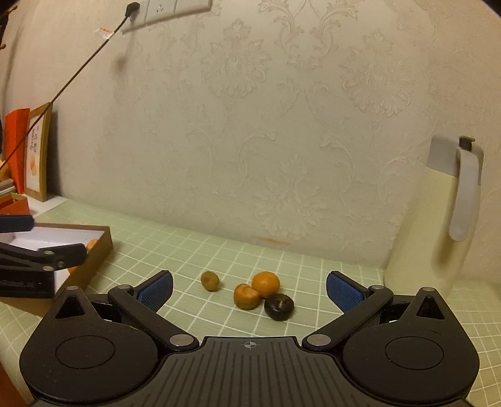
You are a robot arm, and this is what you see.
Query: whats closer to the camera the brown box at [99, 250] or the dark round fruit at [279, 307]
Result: The dark round fruit.
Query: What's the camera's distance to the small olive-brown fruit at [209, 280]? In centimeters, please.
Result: 32.1 centimeters.
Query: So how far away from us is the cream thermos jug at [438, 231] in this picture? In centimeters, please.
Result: 24.3 centimeters.
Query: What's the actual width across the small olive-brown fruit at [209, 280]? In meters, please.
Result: 0.029 meters.
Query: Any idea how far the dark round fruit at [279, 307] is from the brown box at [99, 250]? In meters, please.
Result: 0.308 meters.
